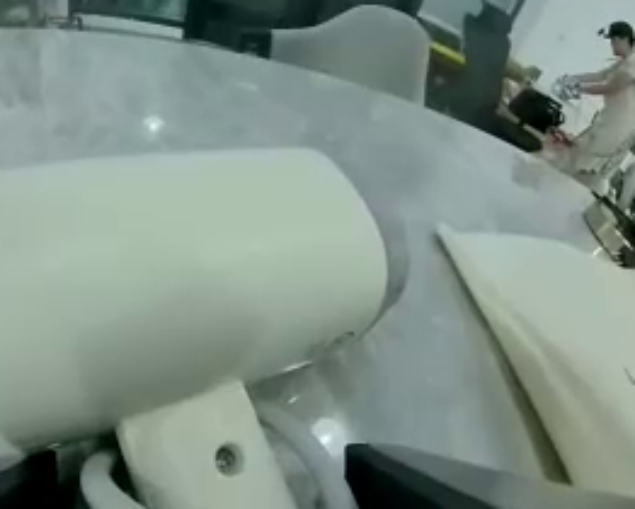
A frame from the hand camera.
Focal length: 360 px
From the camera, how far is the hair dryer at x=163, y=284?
Its depth is about 0.062 metres.

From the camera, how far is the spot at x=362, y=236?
Its depth is about 0.091 metres.

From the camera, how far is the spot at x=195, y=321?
Its depth is about 0.065 metres.

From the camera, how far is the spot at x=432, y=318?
Its depth is about 0.198 metres.

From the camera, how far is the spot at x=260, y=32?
Its depth is about 0.943 metres.

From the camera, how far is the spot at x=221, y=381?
Its depth is about 0.072 metres.

